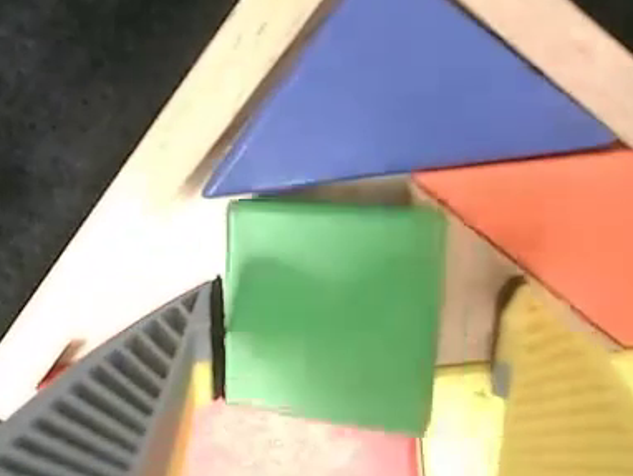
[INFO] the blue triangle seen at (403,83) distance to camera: 5.2 in
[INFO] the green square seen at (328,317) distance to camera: 5.4 in
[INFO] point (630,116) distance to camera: 5.2 in
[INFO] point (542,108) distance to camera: 5.2 in
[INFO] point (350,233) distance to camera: 5.3 in
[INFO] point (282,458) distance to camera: 6.4 in
